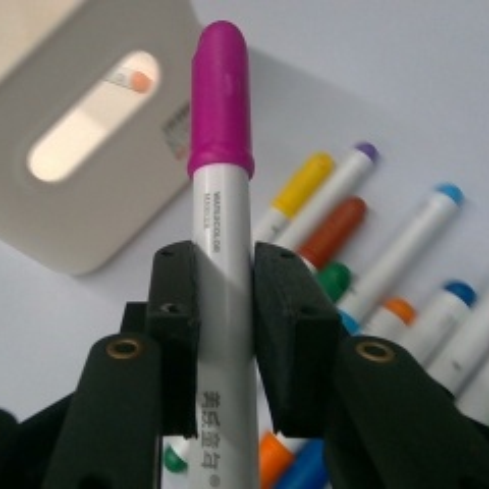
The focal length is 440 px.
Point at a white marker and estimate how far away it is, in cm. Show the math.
Pixel: (441, 206)
Edge pixels: (347, 314), (457, 188)
Size in pixels = sqrt((457 - 347)**2 + (314 - 188)**2) = 167 px
Real size ~ 8.7 cm
Depth = focal length * real size / size in pixels = 440 * 8.7 / 167 = 22.9 cm
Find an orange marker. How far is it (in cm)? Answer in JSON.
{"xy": [343, 221], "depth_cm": 24.0}
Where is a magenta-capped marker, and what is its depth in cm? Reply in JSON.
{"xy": [219, 64], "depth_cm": 13.6}
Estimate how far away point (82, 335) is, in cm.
28.6
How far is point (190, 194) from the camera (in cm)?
30.4
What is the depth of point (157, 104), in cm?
24.1
